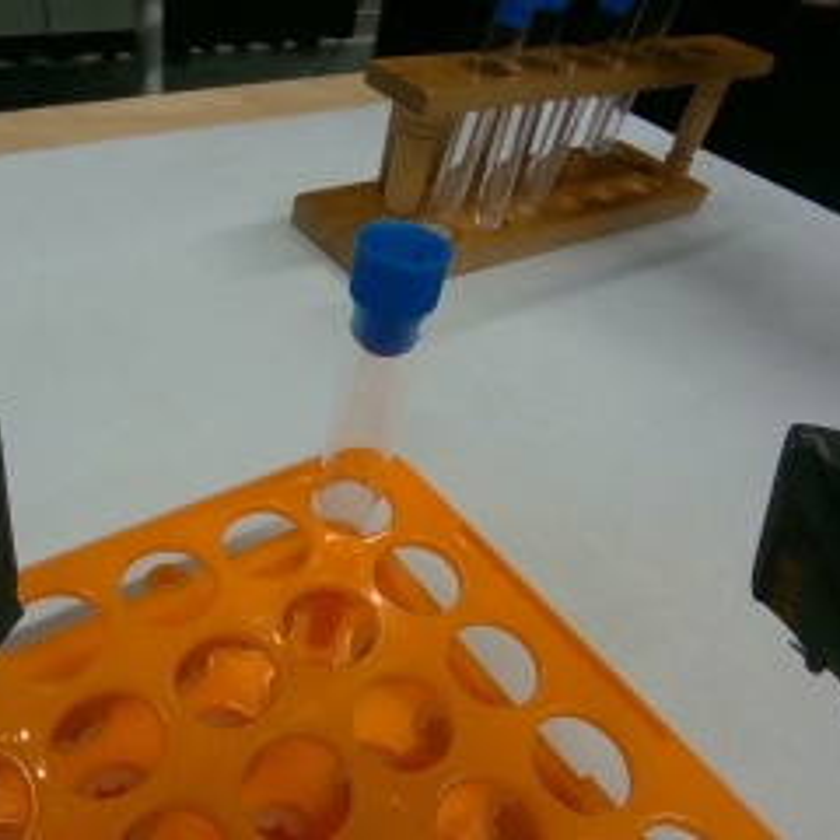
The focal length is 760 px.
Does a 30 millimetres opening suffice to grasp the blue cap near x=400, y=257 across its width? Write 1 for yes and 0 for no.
1
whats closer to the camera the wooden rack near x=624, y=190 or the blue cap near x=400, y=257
The blue cap.
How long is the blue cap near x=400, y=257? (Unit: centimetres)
2.3 centimetres.
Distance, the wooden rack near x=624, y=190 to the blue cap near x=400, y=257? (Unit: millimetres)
340 millimetres.
